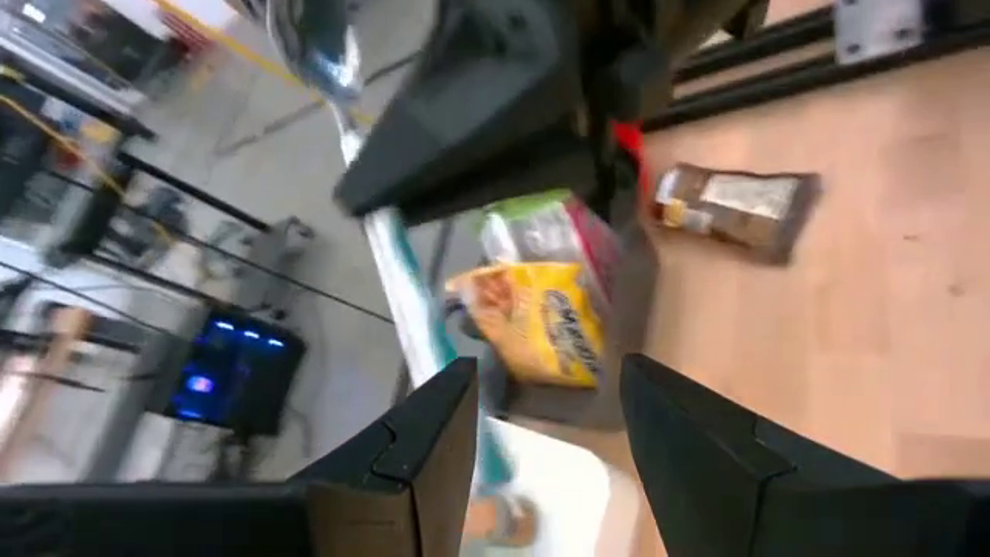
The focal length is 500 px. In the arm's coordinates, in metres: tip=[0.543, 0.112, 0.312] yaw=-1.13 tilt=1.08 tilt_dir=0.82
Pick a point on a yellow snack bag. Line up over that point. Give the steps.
Yellow snack bag: at (545, 319)
Spot straight below the gripper: (798, 539)
Gap right in the image ≈ -0.118 m
Gap up in the image ≈ 0.155 m
Image right, in the arm's axes = (cos(yaw), sin(yaw)) = (cos(-1.13), sin(-1.13)) = (0.427, -0.904)
Image up, in the arm's axes = (-sin(yaw), cos(yaw)) = (0.904, 0.427)
Move = gap right * image right + gap up * image up = -0.118 * (0.427, -0.904) + 0.155 * (0.904, 0.427) = (0.090, 0.173) m
Target = tip + move = (0.543, 0.112) + (0.090, 0.173) = (0.633, 0.285) m
Length of the move = sqrt(0.090^2 + 0.173^2) = 0.195 m
Already lined up (within 0.02 m)? 0.195 >= 0.02, so no
